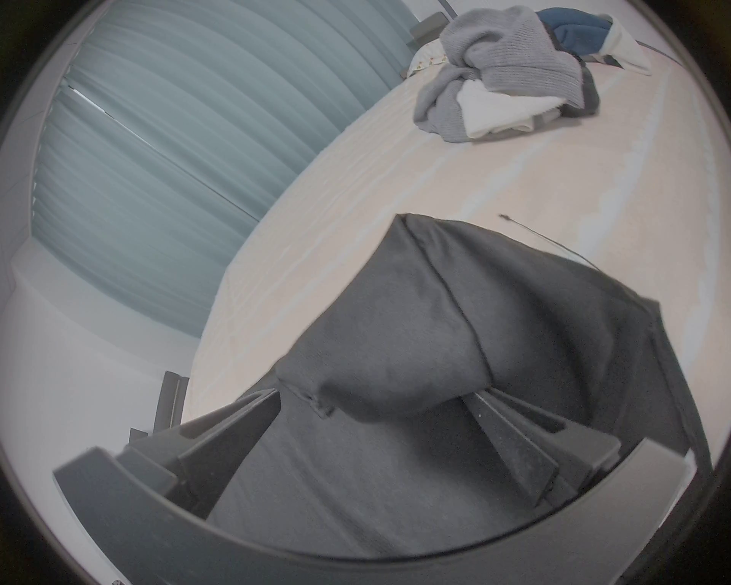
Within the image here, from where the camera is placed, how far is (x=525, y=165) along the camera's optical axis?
0.352ft

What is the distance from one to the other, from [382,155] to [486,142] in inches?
7.13

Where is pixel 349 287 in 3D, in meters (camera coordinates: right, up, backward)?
(-0.012, 0.004, -0.159)

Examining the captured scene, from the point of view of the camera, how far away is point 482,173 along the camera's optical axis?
0.434 ft

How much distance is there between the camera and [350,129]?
0.66 m

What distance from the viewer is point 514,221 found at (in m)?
0.10

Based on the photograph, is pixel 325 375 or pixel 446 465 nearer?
pixel 446 465

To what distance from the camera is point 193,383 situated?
1.723 ft

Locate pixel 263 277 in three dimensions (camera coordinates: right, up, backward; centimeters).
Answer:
(-21.2, 3.1, -38.3)

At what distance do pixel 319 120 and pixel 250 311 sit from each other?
118.4 centimetres

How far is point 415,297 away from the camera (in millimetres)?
119

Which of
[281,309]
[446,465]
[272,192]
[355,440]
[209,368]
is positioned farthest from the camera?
[272,192]

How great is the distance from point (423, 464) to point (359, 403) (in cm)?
5.0

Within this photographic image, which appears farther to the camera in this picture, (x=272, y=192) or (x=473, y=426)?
(x=272, y=192)

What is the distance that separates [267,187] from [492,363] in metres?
1.40

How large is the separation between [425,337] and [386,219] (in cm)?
12.8

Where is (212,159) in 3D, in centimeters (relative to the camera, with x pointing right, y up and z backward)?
(-92.3, 80.2, -86.2)

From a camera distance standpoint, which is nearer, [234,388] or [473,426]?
[473,426]

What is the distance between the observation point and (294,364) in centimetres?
14.6

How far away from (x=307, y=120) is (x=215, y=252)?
1121 millimetres

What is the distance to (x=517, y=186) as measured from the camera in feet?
0.35

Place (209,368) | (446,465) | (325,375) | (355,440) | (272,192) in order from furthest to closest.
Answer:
(272,192)
(209,368)
(325,375)
(355,440)
(446,465)

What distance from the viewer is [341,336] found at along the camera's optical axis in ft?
0.44
